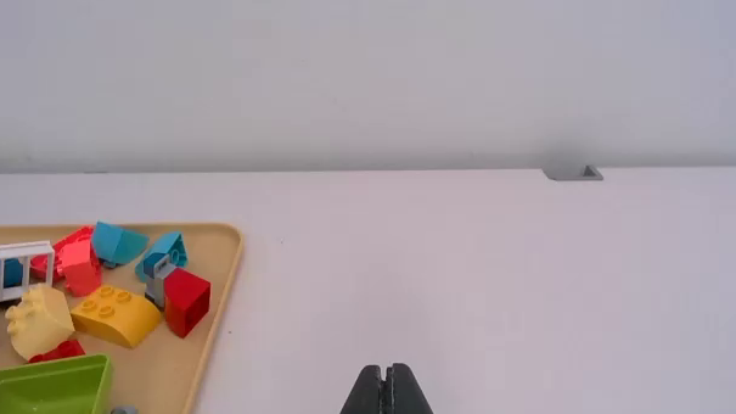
Give the fingertip-relative position of the small green hollow block @ (43, 409), gripper frame. Roughly is fine. The end effector reaches the small green hollow block @ (43, 409) with its fingertips after moving 195 mm to the left, 146 mm down and 126 mm forward.
How far left or right should I steer the arm to line up with the blue block @ (118, 245)? Roughly is fine. Seen from the wrist camera, the blue block @ (118, 245) is offset from the fingertips by 223 mm to the left.
Would moving the gripper 100 mm in its pointing direction leave it still before the shallow tan tray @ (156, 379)? Yes or no? Yes.
